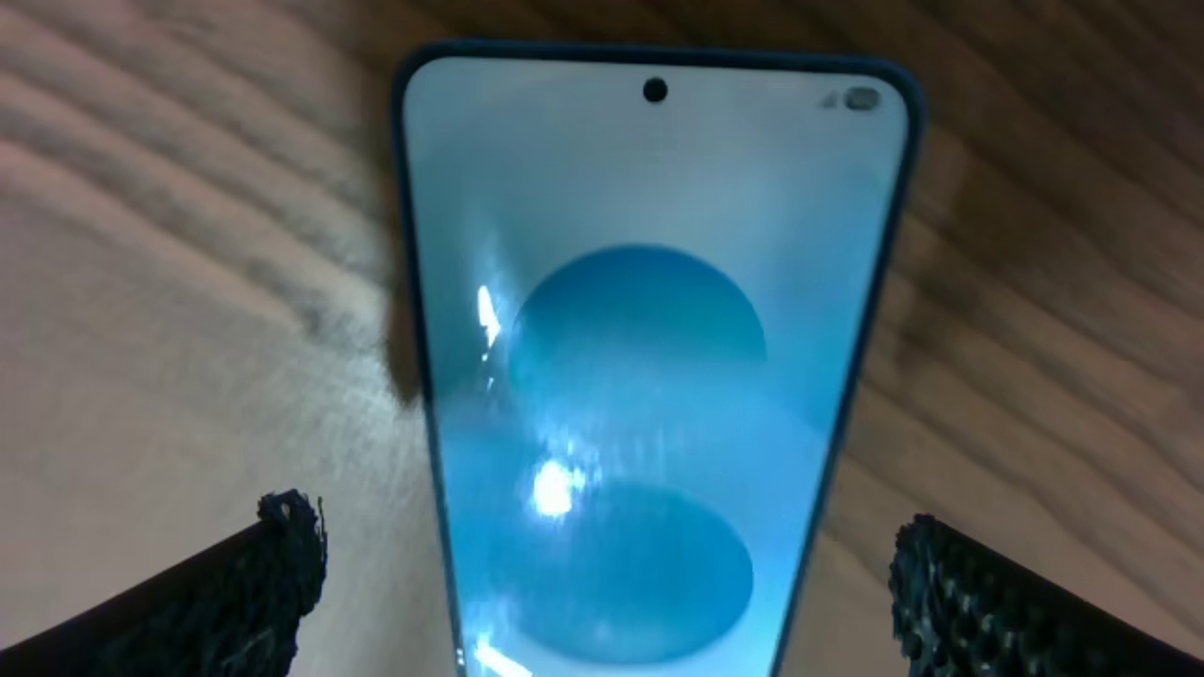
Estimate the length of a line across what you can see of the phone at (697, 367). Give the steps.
Actual span ≈ 7.5 cm
Edges: (424, 357), (855, 373)
Span in the image = √((855 - 424)² + (373 - 357)²) = 431 px
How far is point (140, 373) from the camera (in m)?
0.118
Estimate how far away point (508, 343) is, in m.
0.105
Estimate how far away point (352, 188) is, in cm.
10.1
